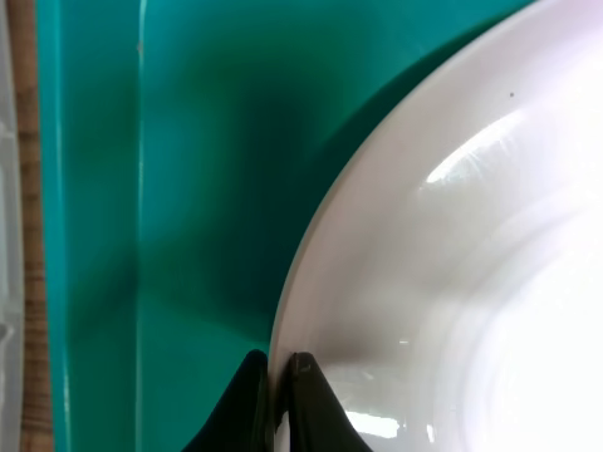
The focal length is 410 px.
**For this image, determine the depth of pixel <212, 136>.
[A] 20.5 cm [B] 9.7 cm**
B

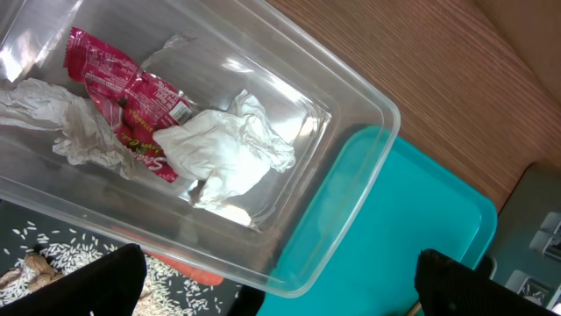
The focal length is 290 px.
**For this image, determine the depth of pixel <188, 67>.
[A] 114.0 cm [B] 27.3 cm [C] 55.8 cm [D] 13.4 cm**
B

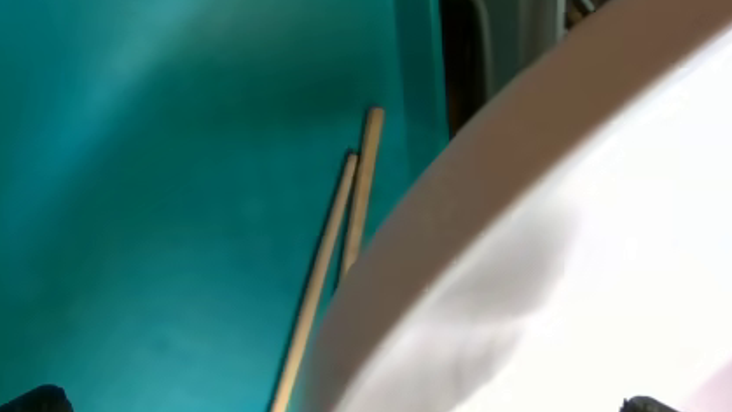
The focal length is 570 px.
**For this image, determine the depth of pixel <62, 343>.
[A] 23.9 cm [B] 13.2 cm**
A

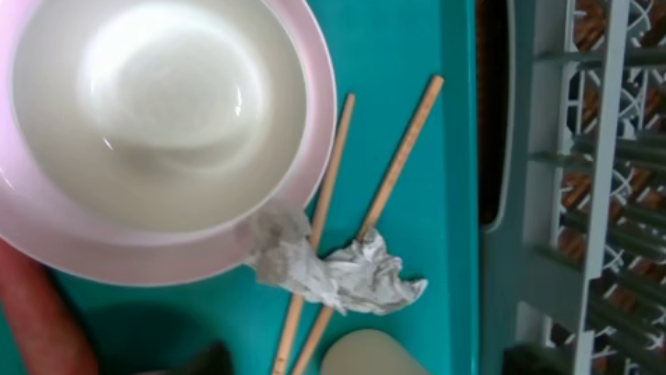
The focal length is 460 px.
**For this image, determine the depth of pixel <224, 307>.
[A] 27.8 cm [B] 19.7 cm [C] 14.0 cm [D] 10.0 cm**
A

